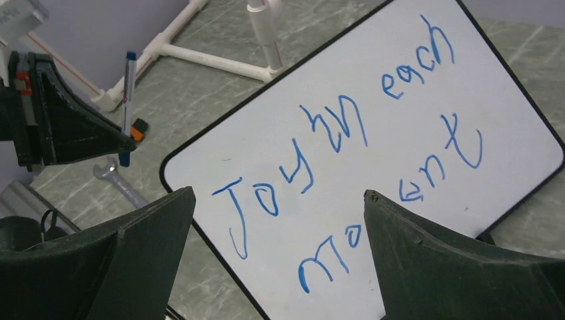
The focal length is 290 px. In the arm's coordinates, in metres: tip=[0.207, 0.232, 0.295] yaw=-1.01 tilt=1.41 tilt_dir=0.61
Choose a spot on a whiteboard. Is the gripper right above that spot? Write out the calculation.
Whiteboard: at (403, 99)
Spot straight below the gripper: (330, 268)
Offset right in the image ≈ 0.106 m
Offset up in the image ≈ 0.177 m
Image right, in the arm's axes = (cos(yaw), sin(yaw)) = (cos(-1.01), sin(-1.01)) = (0.532, -0.847)
Image up, in the arm's axes = (-sin(yaw), cos(yaw)) = (0.847, 0.532)
Move = offset right · image right + offset up · image up = 0.106 · (0.532, -0.847) + 0.177 · (0.847, 0.532) = (0.206, 0.004) m
New position = tip + move = (0.207, 0.232) + (0.206, 0.004) = (0.413, 0.236) m
Distance to move = √(0.206² + 0.004²) = 0.206 m
Lined up (within 0.02 m)? 0.206 ≥ 0.02, so no
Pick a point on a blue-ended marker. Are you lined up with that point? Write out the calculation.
Blue-ended marker: at (126, 115)
Spot straight below the gripper: (330, 268)
Offset right in the image ≈ -0.203 m
Offset up in the image ≈ 0.149 m
Image right, in the arm's axes = (cos(yaw), sin(yaw)) = (cos(-1.01), sin(-1.01)) = (0.532, -0.847)
Image up, in the arm's axes = (-sin(yaw), cos(yaw)) = (0.847, 0.532)
Move = offset right · image right + offset up · image up = -0.203 · (0.532, -0.847) + 0.149 · (0.847, 0.532) = (0.018, 0.251) m
New position = tip + move = (0.207, 0.232) + (0.018, 0.251) = (0.225, 0.483) m
Distance to move = √(0.018² + 0.251²) = 0.252 m
Lined up (within 0.02 m)? 0.252 ≥ 0.02, so no
